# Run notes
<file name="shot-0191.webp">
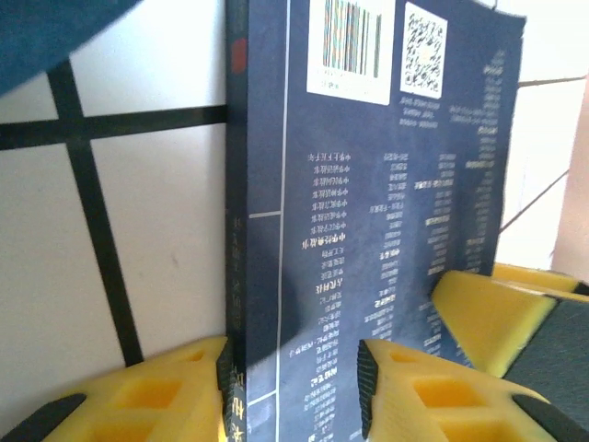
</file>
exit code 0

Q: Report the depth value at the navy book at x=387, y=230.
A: Around 4.6 inches.
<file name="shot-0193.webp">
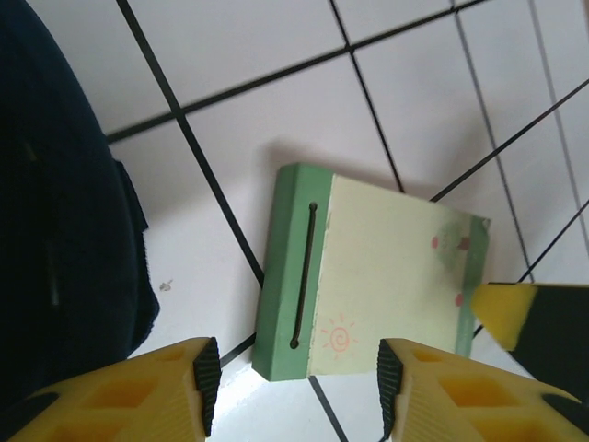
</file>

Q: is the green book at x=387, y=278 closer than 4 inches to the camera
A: nope
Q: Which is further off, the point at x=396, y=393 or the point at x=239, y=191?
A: The point at x=239, y=191 is more distant.
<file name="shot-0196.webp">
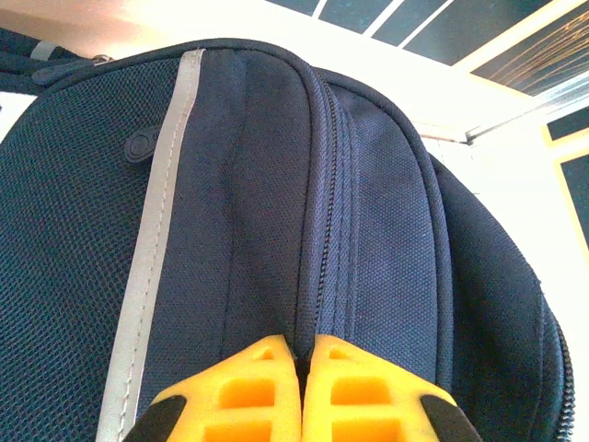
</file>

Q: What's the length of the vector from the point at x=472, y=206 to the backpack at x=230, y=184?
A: It comes to 3.5 inches.
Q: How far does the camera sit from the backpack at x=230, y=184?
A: It's roughly 4.5 inches from the lens.
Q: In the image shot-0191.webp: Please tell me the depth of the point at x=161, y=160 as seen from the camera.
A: The camera is 2.9 inches from the point at x=161, y=160.
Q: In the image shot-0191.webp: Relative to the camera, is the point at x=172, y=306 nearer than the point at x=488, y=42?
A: yep
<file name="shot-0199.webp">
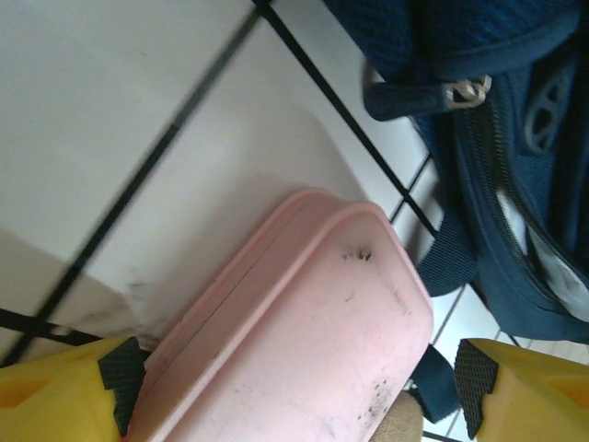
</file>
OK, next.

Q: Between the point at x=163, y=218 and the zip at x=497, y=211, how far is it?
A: Around 4.9 inches.
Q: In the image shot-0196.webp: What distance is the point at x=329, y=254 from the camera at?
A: Close to 3.7 inches.
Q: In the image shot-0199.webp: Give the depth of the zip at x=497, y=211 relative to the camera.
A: Maybe 5.6 inches.
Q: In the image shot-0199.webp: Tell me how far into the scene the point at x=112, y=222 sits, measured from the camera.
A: The camera is 3.5 inches from the point at x=112, y=222.
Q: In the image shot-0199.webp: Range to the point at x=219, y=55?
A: It's roughly 3.7 inches from the lens.
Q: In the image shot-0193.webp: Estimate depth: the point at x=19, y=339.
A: I'd estimate 4.3 inches.
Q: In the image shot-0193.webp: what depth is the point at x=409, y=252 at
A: 7.6 inches or so.
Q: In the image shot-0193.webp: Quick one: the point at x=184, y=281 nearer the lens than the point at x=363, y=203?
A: yep
